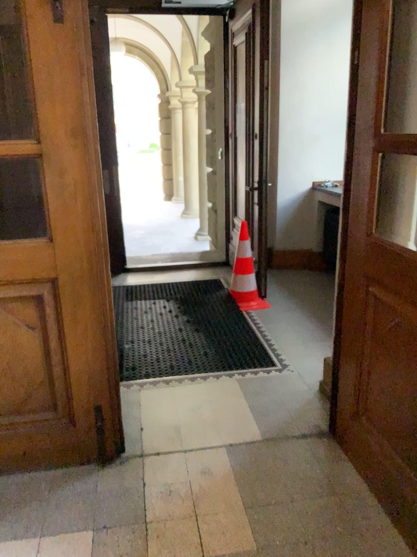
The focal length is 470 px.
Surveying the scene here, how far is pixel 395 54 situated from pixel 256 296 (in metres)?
2.52

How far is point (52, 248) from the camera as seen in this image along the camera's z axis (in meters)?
1.85

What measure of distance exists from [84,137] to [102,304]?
678 mm

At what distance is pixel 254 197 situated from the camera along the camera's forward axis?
418cm

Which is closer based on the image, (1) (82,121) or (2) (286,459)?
(1) (82,121)

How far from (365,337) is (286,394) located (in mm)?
898

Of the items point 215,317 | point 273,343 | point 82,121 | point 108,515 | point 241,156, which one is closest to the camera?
point 82,121

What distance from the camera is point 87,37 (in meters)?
1.68

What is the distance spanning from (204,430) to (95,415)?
59 centimetres

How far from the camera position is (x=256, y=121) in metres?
4.03

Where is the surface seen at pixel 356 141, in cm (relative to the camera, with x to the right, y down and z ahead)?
(60, -53, 189)

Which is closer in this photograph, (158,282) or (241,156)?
(241,156)

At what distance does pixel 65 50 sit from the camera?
165 cm

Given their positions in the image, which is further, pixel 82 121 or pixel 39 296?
pixel 39 296

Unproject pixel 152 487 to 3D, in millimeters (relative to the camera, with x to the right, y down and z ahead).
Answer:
(-240, 926, 2016)

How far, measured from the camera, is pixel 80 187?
5.88ft

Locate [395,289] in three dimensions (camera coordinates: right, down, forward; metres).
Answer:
(0.67, 0.06, 1.66)

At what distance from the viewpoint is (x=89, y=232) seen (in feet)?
6.06

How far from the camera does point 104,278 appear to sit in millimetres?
1956

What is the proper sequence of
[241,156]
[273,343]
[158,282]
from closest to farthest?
[273,343]
[241,156]
[158,282]

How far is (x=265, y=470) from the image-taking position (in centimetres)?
210

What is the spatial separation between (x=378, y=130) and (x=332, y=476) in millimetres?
1475

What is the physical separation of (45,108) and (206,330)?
226 centimetres
